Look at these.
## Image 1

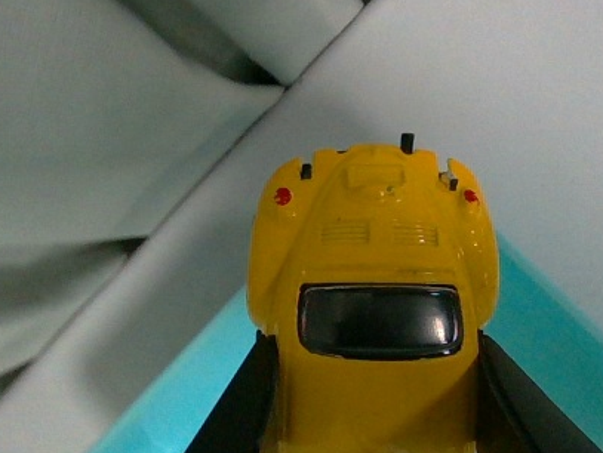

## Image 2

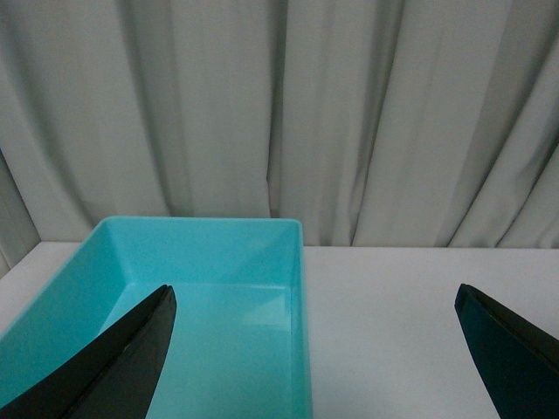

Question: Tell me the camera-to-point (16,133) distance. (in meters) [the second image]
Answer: Point (16,133) sits about 0.437m away.

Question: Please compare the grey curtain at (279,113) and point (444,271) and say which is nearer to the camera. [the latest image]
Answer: The grey curtain at (279,113) is closer.

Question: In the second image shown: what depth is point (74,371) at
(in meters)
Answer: 0.066m, roughly.

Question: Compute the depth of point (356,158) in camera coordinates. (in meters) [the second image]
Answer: Approximately 0.458m.

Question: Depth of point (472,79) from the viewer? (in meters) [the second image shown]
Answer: 0.390m or so.

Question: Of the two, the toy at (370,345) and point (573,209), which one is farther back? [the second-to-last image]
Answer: That would be point (573,209).

